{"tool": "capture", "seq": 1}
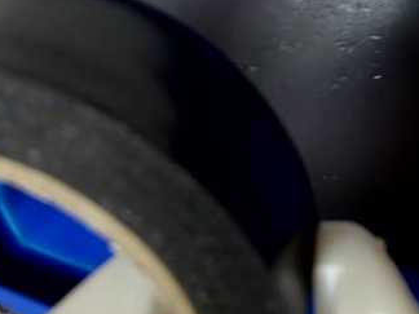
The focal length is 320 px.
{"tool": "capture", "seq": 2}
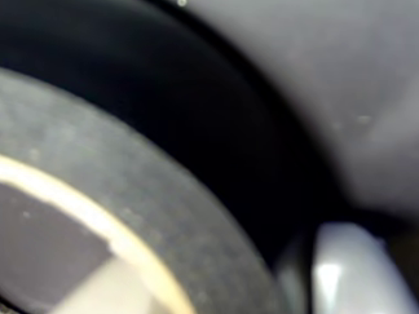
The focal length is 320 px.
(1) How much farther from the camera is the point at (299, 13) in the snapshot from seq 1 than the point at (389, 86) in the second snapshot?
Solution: 3.2 inches
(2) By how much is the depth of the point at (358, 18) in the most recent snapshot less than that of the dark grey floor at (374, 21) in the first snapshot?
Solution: 2.9 inches
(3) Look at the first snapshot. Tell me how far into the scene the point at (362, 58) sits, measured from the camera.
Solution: 6.6 inches
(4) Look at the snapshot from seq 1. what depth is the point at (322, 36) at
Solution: 6.8 inches
